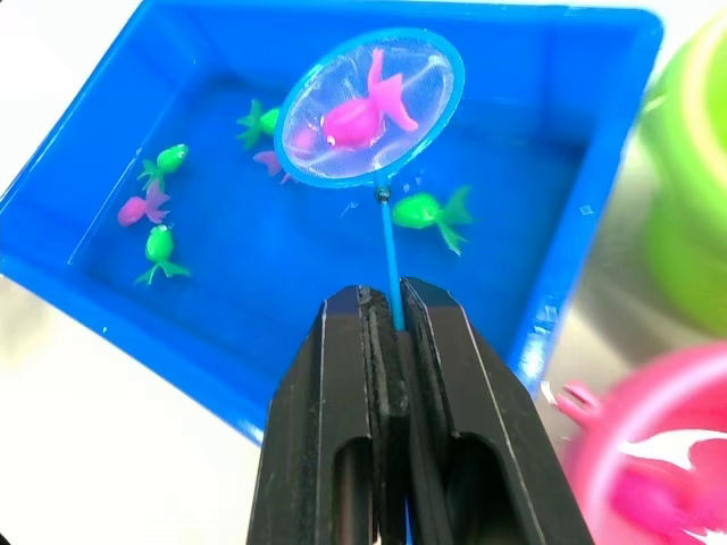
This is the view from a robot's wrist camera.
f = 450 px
How far from the spot at (135,58) is the spot at (23,277), in centimetres? 15.1
How far from the spot at (150,267) is the spot at (72,183), in centimetres? 6.9
Camera distance of the spot at (150,267), in centimetres? 27.9
Give me the depth of the spot at (135,58). Measure in centimetres. 27.9
Which object lies further away from the lens, the spot at (409,351) or the spot at (22,256)? spot at (22,256)
